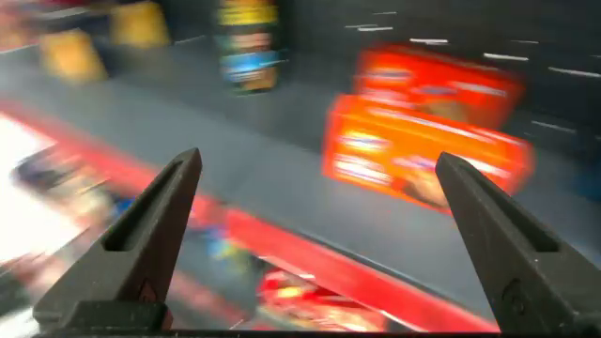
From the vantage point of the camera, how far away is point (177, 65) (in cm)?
55.1

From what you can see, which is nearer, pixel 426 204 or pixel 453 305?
pixel 453 305

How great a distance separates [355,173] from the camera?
390 mm

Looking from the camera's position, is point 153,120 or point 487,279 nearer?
point 487,279

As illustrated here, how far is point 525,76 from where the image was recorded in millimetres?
416

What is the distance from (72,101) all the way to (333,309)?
0.56 metres

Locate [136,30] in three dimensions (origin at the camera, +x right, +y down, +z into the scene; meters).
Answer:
(-0.326, -0.270, 0.602)

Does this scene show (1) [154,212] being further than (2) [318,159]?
No

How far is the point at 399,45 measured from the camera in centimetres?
45.2

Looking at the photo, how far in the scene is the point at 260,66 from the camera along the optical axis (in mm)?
485

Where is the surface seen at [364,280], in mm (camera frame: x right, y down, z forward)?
(67, 120, 325)

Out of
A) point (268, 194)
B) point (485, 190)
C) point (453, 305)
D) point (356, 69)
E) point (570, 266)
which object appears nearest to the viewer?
point (570, 266)

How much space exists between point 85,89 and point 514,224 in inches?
23.66

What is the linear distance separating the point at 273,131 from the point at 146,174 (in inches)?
6.99

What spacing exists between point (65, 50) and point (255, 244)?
44.7cm

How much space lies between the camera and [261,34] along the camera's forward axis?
45.4cm

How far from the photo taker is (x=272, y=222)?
351 mm

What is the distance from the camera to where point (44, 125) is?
1.432ft

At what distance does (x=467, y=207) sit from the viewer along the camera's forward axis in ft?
0.34

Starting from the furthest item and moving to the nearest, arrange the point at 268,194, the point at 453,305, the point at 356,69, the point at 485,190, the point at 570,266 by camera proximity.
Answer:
the point at 356,69, the point at 268,194, the point at 453,305, the point at 485,190, the point at 570,266

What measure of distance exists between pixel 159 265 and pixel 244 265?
2.195ft

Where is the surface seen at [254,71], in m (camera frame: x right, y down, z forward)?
(-0.074, -0.151, 0.487)

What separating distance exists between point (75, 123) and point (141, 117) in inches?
3.62
